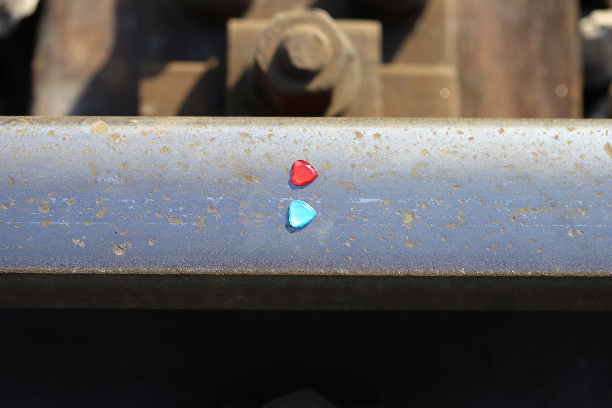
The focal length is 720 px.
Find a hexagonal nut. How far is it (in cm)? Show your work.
Pixel: (304, 66)
Endpoints: (300, 115), (310, 8)
Span in the image = √((310 - 300)² + (115 - 8)²) = 107 px
Actual span ≈ 5.2 cm
Depth = focal length · actual span / span in the image = 720 · 5.2 / 107 = 35.0 cm
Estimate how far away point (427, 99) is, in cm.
43.5
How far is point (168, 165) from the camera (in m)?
0.282
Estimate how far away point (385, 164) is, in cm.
28.2
